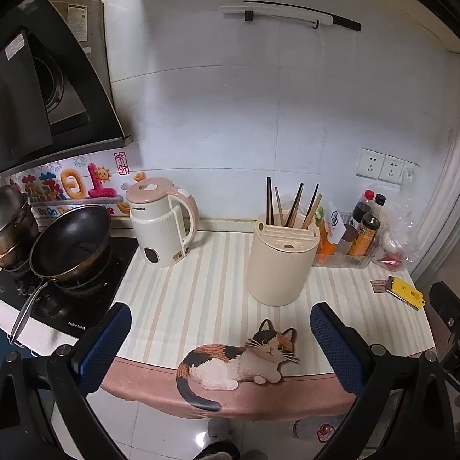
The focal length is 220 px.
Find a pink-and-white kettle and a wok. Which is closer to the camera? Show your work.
Pink-and-white kettle: pixel (163, 225), depth: about 56.0 cm
Wok: pixel (71, 242), depth: about 62.8 cm
Depths: 56.0 < 62.8
Answer: pink-and-white kettle
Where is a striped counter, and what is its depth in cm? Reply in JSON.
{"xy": [204, 283], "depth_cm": 60.2}
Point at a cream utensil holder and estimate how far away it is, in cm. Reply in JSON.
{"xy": [280, 264], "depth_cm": 43.0}
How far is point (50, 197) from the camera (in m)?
0.730
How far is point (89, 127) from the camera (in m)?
0.436
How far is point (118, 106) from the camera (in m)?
0.481
